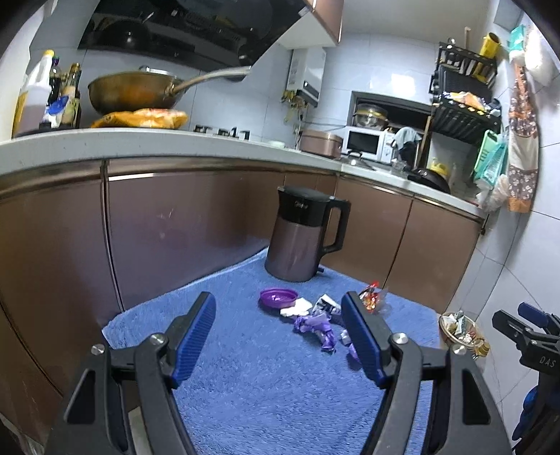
**Question:** Camera distance of the purple lid at pixel (278, 298)? Report lengths in centimetres. A rough figure will do.
**Answer:** 48 centimetres

**Question:** What distance separates the dark kettle at pixel (303, 234) from the camera? Report lengths in centimetres. A rough figure will do.
**Answer:** 56 centimetres

**Question:** Tell me whether the red snack bag at pixel (370, 299) is closer to the camera than point (353, 194).
**Answer:** Yes

**Question:** In terms of distance to the camera, which is greater: point (239, 406) or point (353, 129)?
**Answer:** Point (353, 129)

**Question:** Point (447, 257) or point (180, 67): which one is nearer the camera?
**Answer:** Point (180, 67)

**Question:** Report the depth value at point (121, 93). Report lengths in centimetres. A rough figure will do.
**Answer:** 37 centimetres

**Question:** What's the depth to point (91, 264)? Report lengths in centimetres. A rough figure will do.
**Answer:** 27 centimetres

